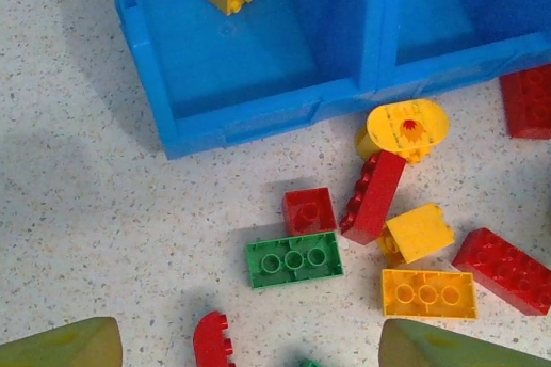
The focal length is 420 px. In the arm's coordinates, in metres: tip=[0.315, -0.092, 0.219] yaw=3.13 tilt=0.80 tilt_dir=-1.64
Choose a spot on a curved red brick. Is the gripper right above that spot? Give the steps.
Curved red brick: at (217, 363)
Where the gripper would land: (231, 334)
Gap right in the picture ~ -0.008 m
Gap up in the picture ~ -0.017 m
Picture right, in the arm's axes = (cos(yaw), sin(yaw)) = (cos(3.13), sin(3.13)) = (-1.000, 0.012)
Picture up, in the arm's axes = (-sin(yaw), cos(yaw)) = (-0.012, -1.000)
Move = gap right * picture right + gap up * picture up = -0.008 * (-1.000, 0.012) + (-0.017) * (-0.012, -1.000) = (0.008, 0.017) m
New position = tip + move = (0.315, -0.092) + (0.008, 0.017) = (0.323, -0.075) m
Distance to move = sqrt(0.008**2 + 0.017**2) = 0.019 m
Lined up (within 0.02 m)? 0.019 < 0.02, so yes
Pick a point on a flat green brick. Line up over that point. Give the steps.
Flat green brick: at (294, 258)
Where the gripper would land: (231, 334)
Gap right in the picture ~ 0.043 m
Gap up in the picture ~ 0.052 m
Picture right, in the arm's axes = (cos(yaw), sin(yaw)) = (cos(3.13), sin(3.13)) = (-1.000, 0.012)
Picture up, in the arm's axes = (-sin(yaw), cos(yaw)) = (-0.012, -1.000)
Move = gap right * picture right + gap up * picture up = 0.043 * (-1.000, 0.012) + 0.052 * (-0.012, -1.000) = (-0.044, -0.051) m
New position = tip + move = (0.315, -0.092) + (-0.044, -0.051) = (0.271, -0.143) m
Distance to move = sqrt((-0.044)**2 + (-0.051)**2) = 0.067 m
Lined up before moving (within 0.02 m)? 0.067 >= 0.02, so no
